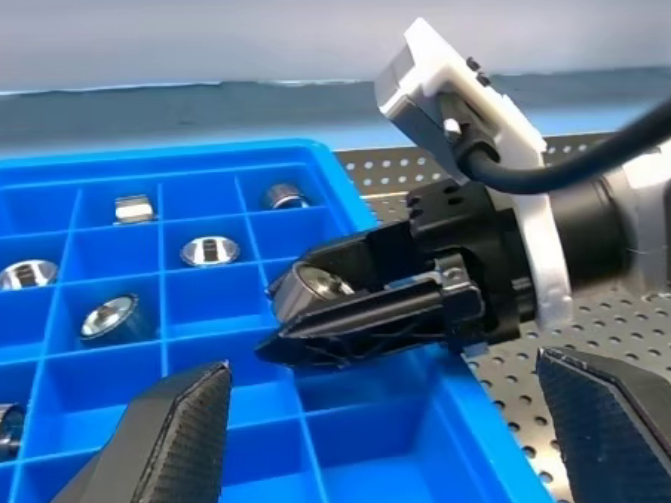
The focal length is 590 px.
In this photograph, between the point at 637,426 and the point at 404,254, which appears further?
the point at 404,254

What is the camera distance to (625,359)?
1.167 feet

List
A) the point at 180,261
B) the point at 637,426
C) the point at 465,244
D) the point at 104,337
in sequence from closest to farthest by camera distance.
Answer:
the point at 637,426 < the point at 465,244 < the point at 104,337 < the point at 180,261

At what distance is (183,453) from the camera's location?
0.247 feet

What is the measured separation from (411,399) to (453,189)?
84 millimetres

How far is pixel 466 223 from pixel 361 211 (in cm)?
12.2

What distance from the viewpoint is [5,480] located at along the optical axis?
7.86 inches

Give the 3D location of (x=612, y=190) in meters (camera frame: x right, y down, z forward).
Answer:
(0.091, -0.020, 0.192)

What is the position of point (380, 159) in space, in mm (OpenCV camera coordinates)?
(35, -70, 457)

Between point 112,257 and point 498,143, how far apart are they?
8.94 inches

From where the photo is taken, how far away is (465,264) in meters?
0.20

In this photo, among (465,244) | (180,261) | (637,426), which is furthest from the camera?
(180,261)

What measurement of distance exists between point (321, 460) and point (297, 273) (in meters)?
0.08

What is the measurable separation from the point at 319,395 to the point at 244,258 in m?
0.12

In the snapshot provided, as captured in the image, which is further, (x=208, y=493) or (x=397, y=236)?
(x=397, y=236)

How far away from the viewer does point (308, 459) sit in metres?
0.21

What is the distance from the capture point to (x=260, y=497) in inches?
8.89

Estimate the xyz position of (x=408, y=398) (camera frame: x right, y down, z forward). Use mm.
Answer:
(29, 59, 228)

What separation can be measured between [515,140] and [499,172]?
0.03 m

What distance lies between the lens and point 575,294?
8.07 inches

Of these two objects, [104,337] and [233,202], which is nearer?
[104,337]

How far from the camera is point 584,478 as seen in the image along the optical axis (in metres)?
0.09

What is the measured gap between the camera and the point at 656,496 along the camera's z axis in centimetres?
6.6
